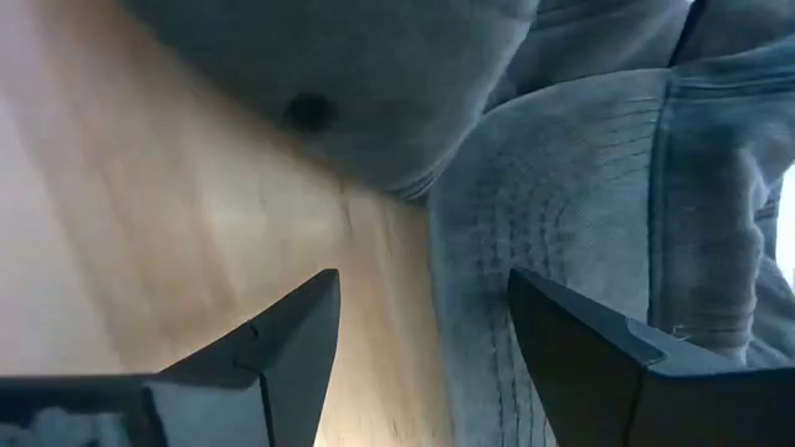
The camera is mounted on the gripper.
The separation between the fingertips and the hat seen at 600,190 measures 0.070 metres.
